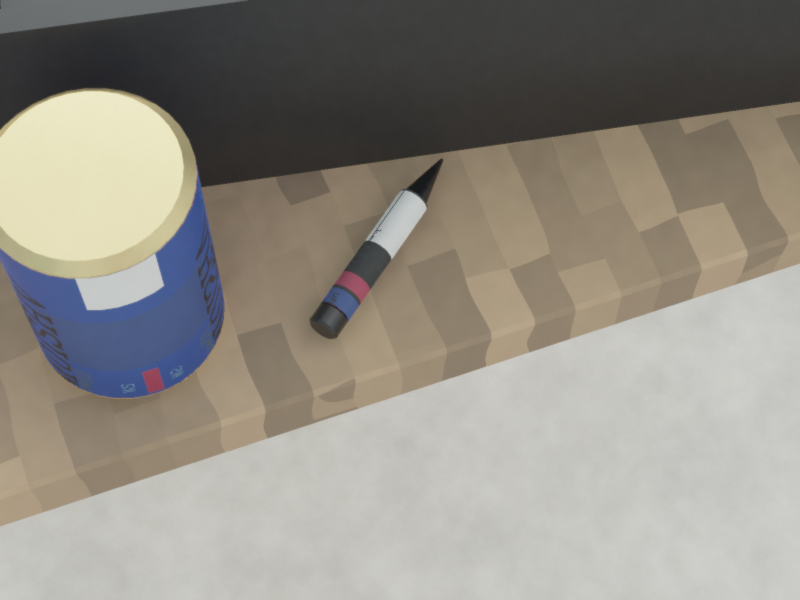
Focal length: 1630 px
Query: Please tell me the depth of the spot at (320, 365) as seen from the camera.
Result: It's 63.6 centimetres away.
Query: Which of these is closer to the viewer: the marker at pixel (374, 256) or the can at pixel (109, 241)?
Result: I'd say the can.
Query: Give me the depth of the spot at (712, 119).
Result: 68.7 centimetres.
